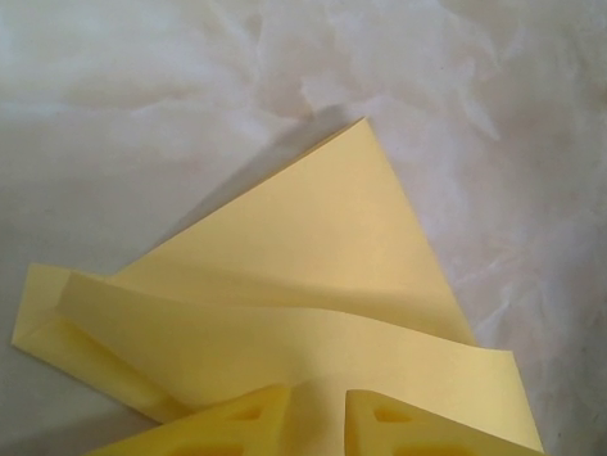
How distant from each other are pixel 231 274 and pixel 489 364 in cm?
7.4

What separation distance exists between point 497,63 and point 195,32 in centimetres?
10.1

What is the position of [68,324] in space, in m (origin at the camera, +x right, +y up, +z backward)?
(-0.037, -0.015, -0.080)

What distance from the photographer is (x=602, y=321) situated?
175 mm

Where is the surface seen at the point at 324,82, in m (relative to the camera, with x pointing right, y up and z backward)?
(0.005, 0.033, -0.116)

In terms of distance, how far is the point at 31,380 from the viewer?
0.077 metres

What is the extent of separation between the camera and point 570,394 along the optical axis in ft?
0.521

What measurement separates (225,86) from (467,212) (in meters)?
0.077

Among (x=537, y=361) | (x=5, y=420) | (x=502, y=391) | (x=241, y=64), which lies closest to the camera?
(x=5, y=420)

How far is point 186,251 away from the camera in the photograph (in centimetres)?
9.2

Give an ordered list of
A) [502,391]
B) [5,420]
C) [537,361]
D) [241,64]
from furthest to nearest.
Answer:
[537,361] > [502,391] > [241,64] > [5,420]

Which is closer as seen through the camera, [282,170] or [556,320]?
[282,170]

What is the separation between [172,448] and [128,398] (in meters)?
0.017

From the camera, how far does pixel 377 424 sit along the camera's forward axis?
0.075 metres

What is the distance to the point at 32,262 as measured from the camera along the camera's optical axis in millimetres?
79

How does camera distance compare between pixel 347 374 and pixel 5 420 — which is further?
pixel 347 374

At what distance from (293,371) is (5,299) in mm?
52

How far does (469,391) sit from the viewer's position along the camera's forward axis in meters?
0.122

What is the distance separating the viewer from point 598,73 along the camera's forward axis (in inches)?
7.72

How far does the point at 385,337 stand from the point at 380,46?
0.236ft

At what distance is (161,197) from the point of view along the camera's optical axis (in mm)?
91

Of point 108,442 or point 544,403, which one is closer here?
point 108,442

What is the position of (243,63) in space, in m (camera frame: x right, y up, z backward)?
(-0.012, 0.034, -0.104)
